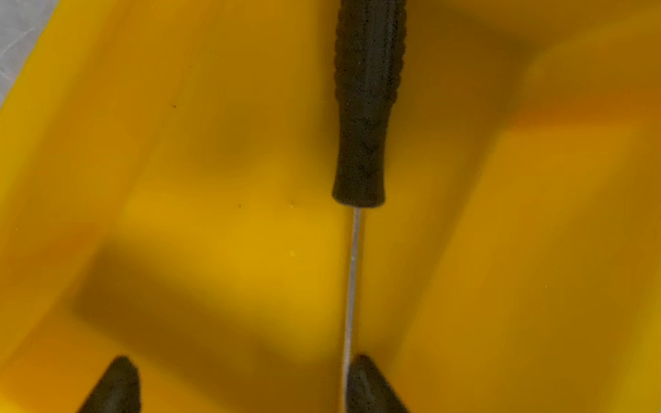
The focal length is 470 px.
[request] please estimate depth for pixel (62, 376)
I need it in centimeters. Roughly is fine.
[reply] Roughly 13 centimeters from the viewpoint.
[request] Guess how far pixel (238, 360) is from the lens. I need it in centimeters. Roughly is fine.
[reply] Maybe 16 centimeters.
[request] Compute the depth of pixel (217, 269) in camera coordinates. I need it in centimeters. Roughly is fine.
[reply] Looks like 15 centimeters.
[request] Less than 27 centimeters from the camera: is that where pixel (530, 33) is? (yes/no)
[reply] Yes
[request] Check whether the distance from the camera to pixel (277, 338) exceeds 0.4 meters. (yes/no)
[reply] No
